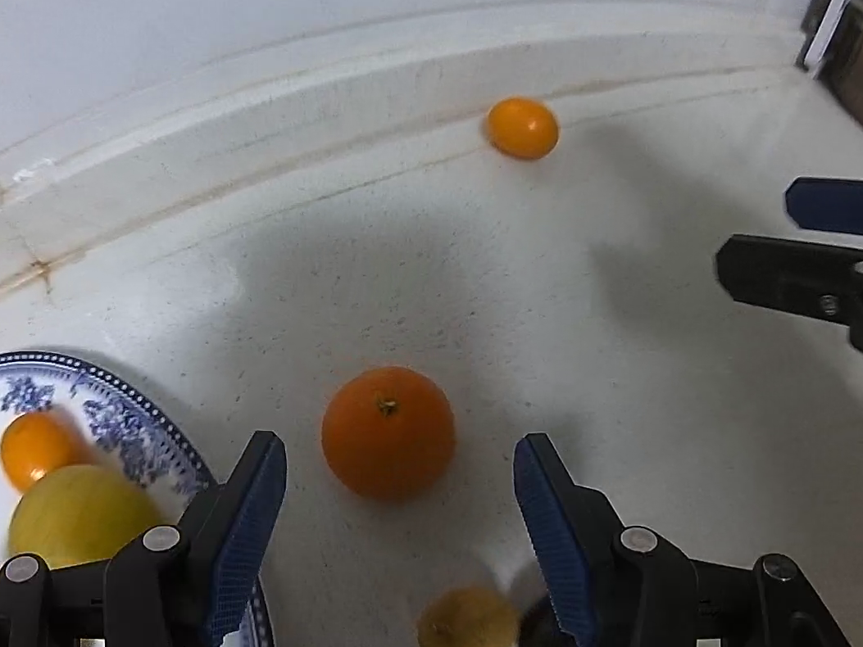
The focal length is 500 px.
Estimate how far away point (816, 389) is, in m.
0.176
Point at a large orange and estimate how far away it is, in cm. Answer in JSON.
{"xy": [38, 444], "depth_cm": 13.2}
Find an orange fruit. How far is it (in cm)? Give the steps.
Location: (389, 429)
Edge pixels: (321, 433), (455, 433)
Apparent span = 455 − 321 = 134 px
True span ≈ 3.9 cm
Distance from the camera = focal length × true span ÷ apparent span = 500 × 3.9 ÷ 134 = 14.6 cm
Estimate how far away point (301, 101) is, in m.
0.215
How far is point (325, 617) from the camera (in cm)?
13.3
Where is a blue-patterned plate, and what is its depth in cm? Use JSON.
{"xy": [125, 418], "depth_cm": 15.4}
